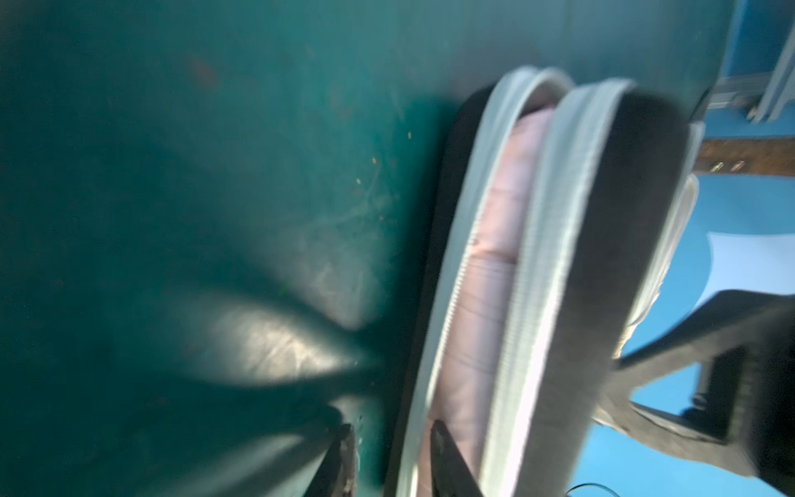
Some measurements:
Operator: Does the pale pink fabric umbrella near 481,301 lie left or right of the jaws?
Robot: right
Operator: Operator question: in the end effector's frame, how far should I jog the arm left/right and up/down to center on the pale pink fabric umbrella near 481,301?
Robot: right: 0.027 metres, then up: 0.040 metres
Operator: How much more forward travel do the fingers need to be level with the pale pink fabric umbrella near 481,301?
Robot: 0.008 metres
